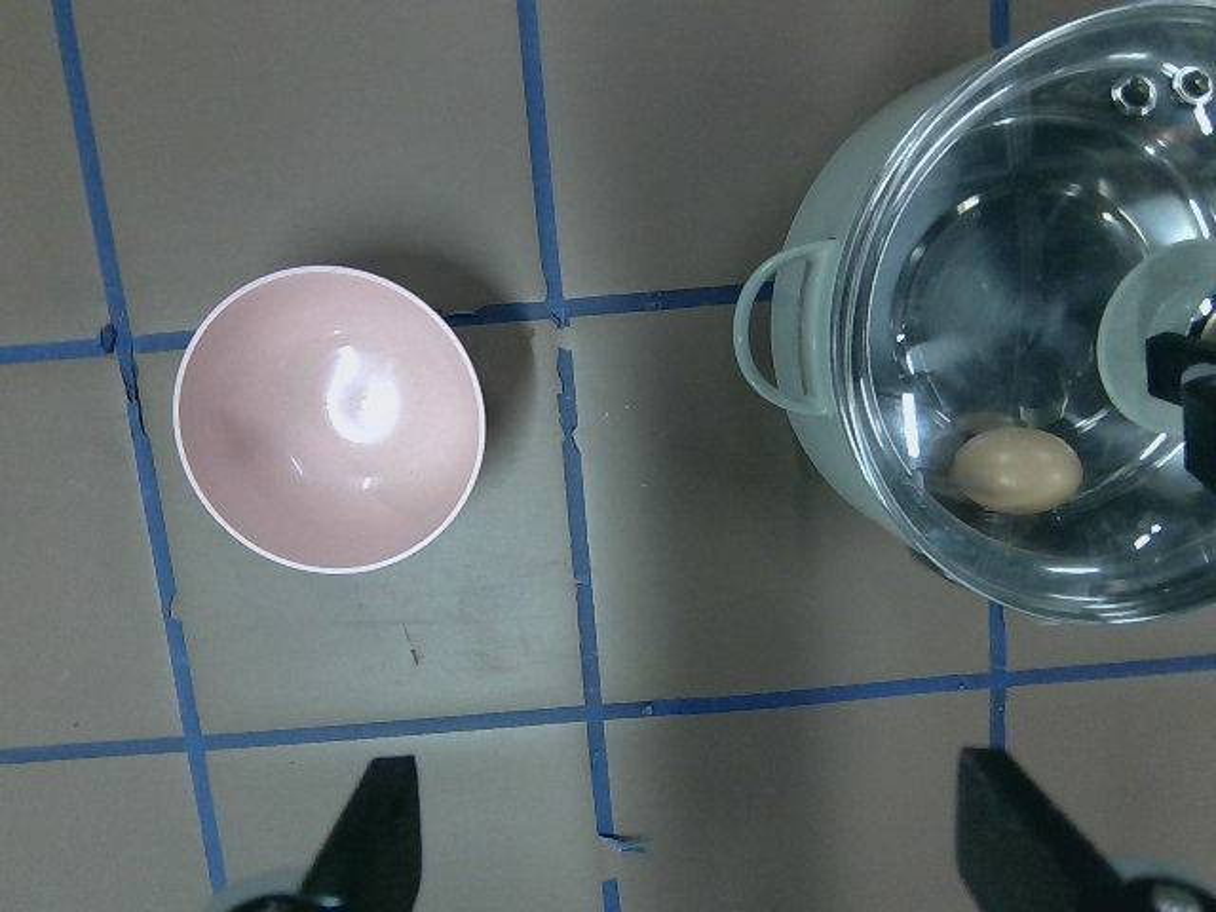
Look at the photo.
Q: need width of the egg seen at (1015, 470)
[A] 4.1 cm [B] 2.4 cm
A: [A]
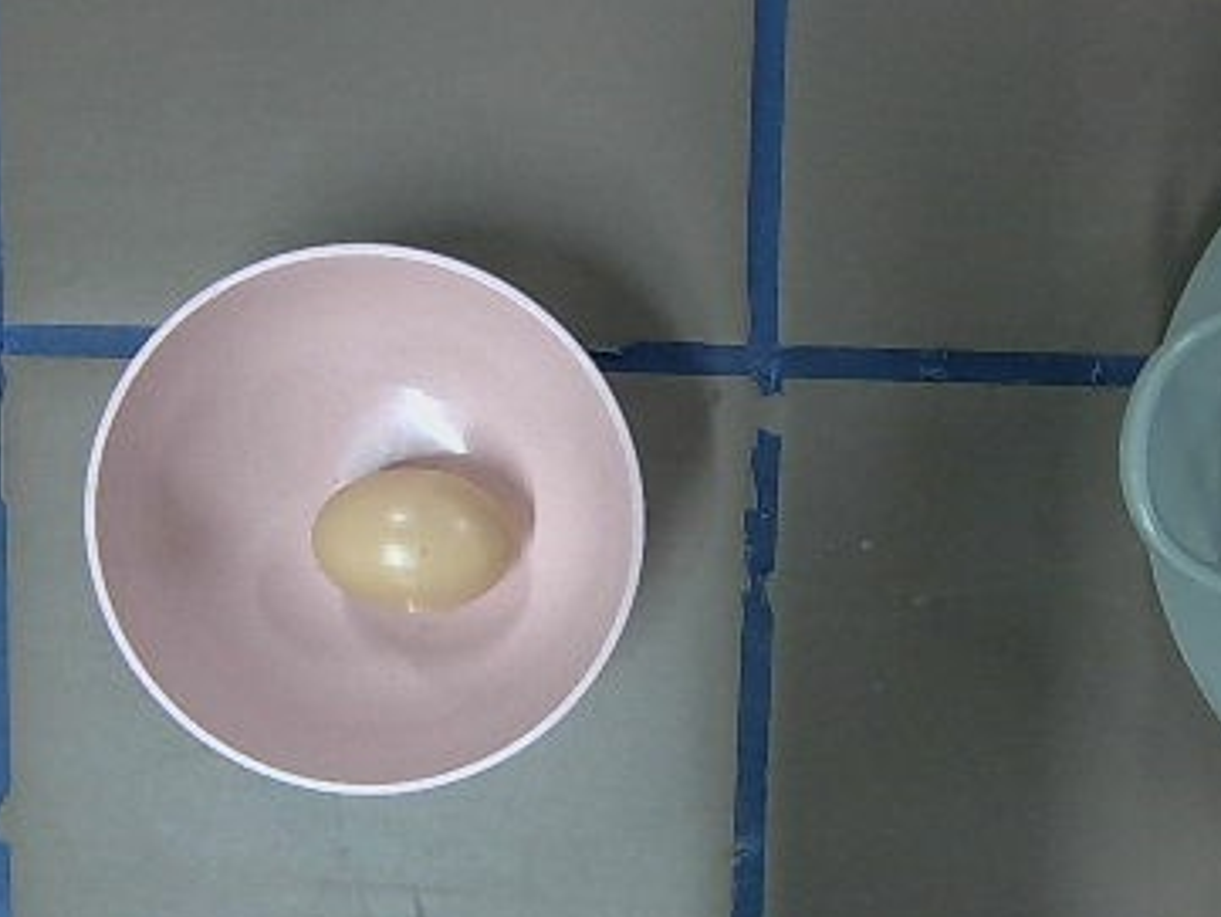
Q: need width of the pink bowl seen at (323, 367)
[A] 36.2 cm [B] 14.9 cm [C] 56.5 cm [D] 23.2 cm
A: [B]
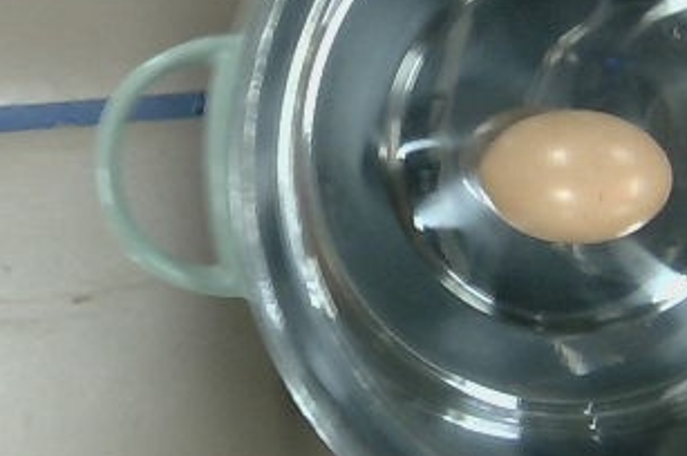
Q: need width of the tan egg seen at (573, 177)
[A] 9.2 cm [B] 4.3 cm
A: [B]
